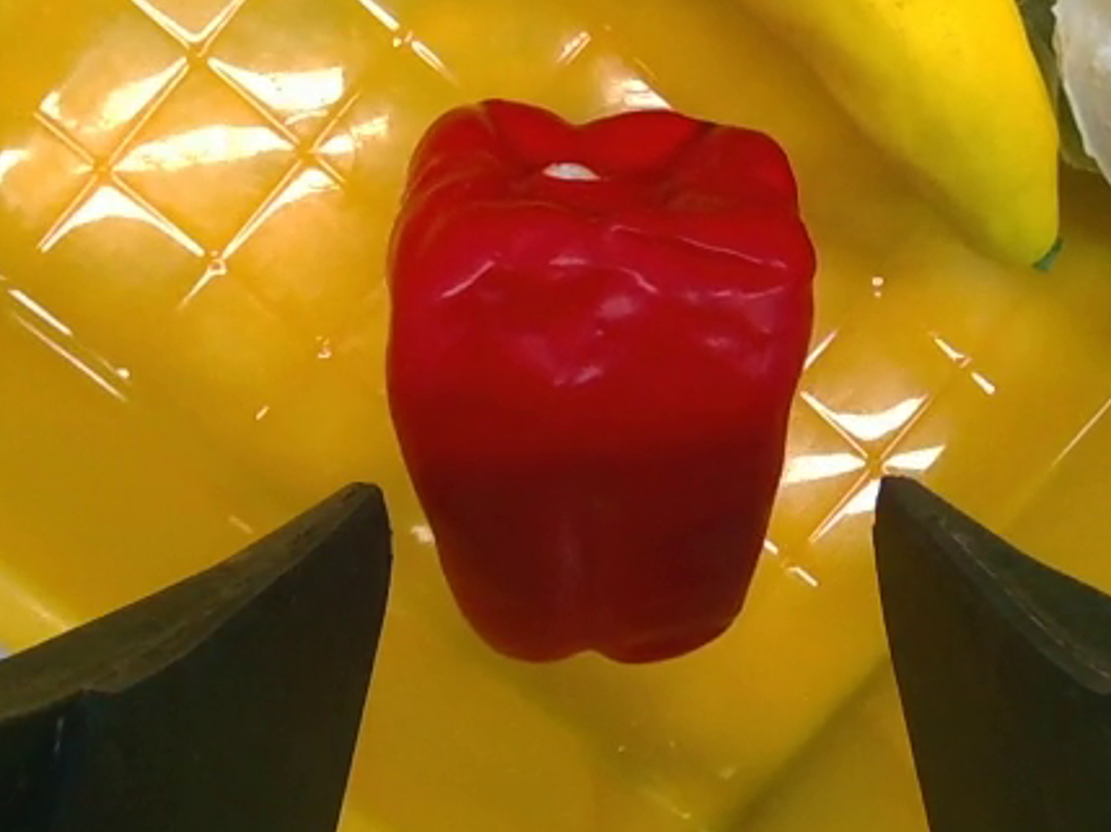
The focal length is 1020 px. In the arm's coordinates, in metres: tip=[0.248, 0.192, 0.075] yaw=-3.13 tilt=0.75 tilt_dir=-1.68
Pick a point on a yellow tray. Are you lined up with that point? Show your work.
Yellow tray: at (120, 172)
Spot straight below the gripper: (628, 507)
Error right in the picture ≈ -0.091 m
Error up in the picture ≈ 0.053 m
Picture right, in the arm's axes = (cos(yaw), sin(yaw)) = (cos(-3.13), sin(-3.13)) = (-1.000, -0.012)
Picture up, in the arm's axes = (-sin(yaw), cos(yaw)) = (0.012, -1.000)
Move = error right × picture right + error up × picture up = -0.091 × (-1.000, -0.012) + 0.053 × (0.012, -1.000) = (0.092, -0.052) m
Target = tip + move = (0.248, 0.192) + (0.092, -0.052) = (0.340, 0.140) m
Length of the move = √(0.092² + (-0.052)²) = 0.106 m
Lined up (within 0.02 m)? 0.106 ≥ 0.02, so no
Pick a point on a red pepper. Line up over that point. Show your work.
Red pepper: at (602, 278)
Spot straight below the gripper: (628, 507)
Error right in the picture ≈ -0.004 m
Error up in the picture ≈ 0.034 m
Picture right, in the arm's axes = (cos(yaw), sin(yaw)) = (cos(-3.13), sin(-3.13)) = (-1.000, -0.012)
Picture up, in the arm's axes = (-sin(yaw), cos(yaw)) = (0.012, -1.000)
Move = error right × picture right + error up × picture up = -0.004 × (-1.000, -0.012) + 0.034 × (0.012, -1.000) = (0.004, -0.034) m
Target = tip + move = (0.248, 0.192) + (0.004, -0.034) = (0.252, 0.158) m
Length of the move = √(0.004² + (-0.034)²) = 0.034 m
Lined up before moving (within 0.02 m)? 0.034 ≥ 0.02, so no
